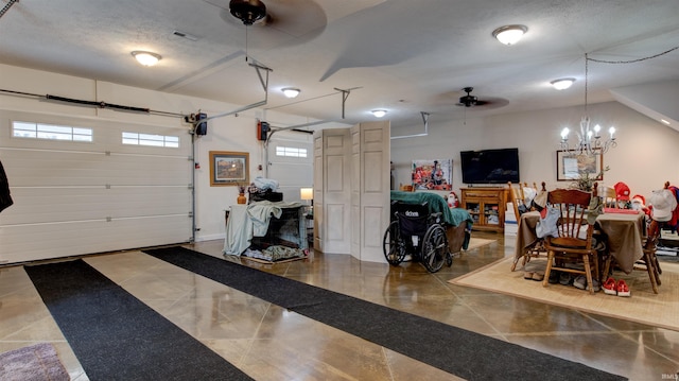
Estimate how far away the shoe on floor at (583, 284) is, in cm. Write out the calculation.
Opposite edges: (573, 279), (600, 288)
Real span ≈ 32.4 cm
Span in pixels = sqrt((600 - 573)^2 + (288 - 279)^2) = 28 px
Focal length ≈ 350 px
Distance from the camera = focal length * real span / span in pixels = 350 * 32.4 / 28 = 405.0 cm
